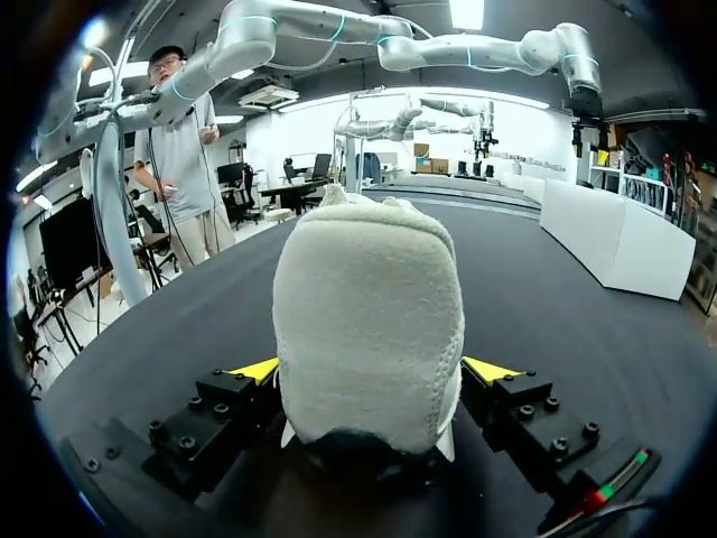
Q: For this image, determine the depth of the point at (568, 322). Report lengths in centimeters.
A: 18.5
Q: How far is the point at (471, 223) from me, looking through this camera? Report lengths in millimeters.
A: 521
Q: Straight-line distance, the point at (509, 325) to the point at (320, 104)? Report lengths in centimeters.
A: 562.1
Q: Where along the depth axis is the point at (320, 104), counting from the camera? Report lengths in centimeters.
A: 409.2
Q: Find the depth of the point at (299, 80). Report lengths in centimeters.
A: 364.1
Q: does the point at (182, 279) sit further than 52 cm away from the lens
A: No.
